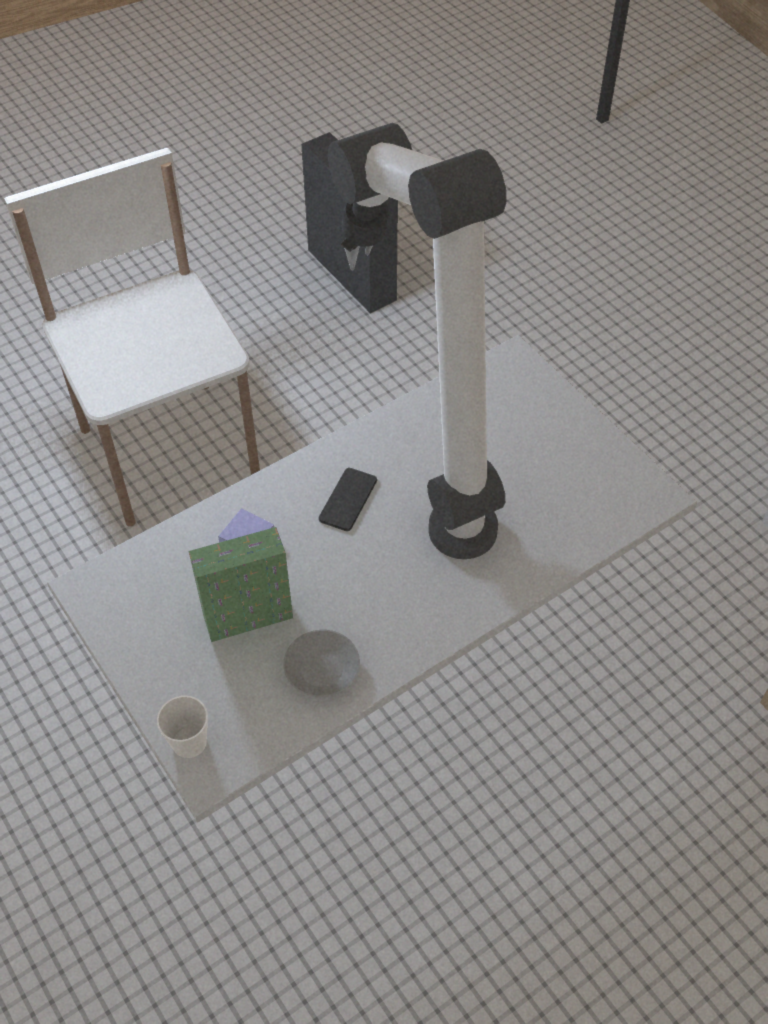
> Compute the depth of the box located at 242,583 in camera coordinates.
2.16 m.
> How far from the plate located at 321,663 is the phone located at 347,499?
0.38 m.
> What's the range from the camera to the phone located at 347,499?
2.47 m.
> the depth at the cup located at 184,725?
2.16 m.
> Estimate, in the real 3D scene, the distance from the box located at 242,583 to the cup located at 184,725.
0.28 m.
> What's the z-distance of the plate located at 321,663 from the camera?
2.25 m.
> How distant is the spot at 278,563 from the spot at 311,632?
0.18 m.
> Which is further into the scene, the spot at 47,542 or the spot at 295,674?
The spot at 47,542.
